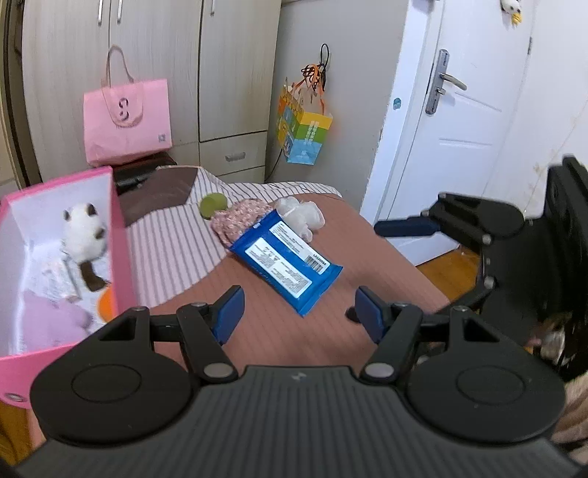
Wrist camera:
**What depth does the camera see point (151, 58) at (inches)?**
28.5 in

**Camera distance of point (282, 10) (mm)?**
934 mm

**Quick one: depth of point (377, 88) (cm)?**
66.6 cm

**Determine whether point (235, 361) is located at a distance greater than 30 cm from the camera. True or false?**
False

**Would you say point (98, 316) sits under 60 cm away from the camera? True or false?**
True

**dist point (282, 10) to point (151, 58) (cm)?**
61.9 cm

